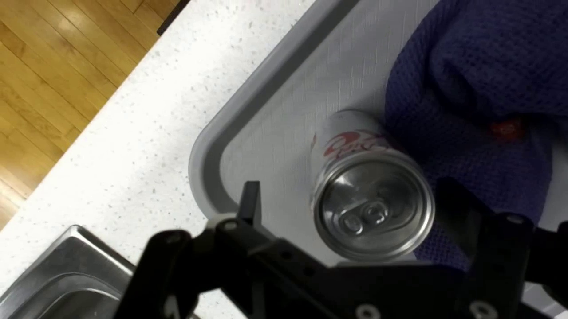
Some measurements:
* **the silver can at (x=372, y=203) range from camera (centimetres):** 14.5
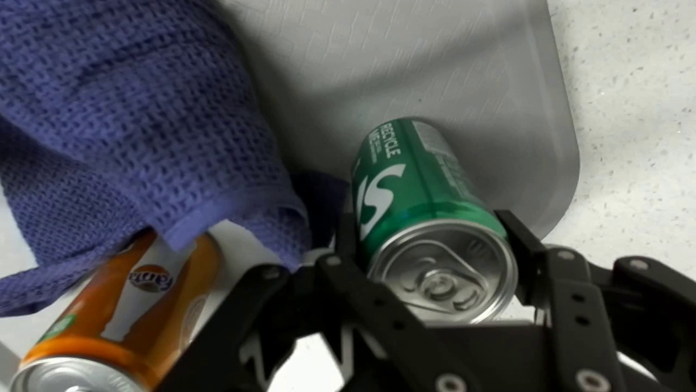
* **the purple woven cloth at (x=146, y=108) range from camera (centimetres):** 13.2
